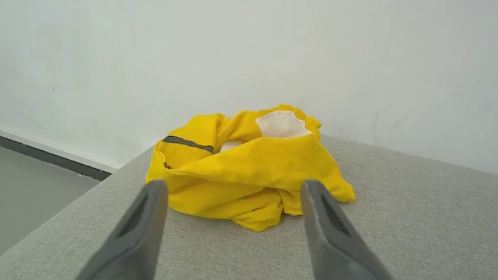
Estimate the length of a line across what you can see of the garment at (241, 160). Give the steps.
True size ≈ 10.9 cm
Endpoints: (228, 117), (264, 230)
Size in pixels = √((264 − 228)² + (230 − 117)²) = 119 px
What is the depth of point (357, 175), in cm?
38.9
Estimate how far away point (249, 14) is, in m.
0.624
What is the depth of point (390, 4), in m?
0.526
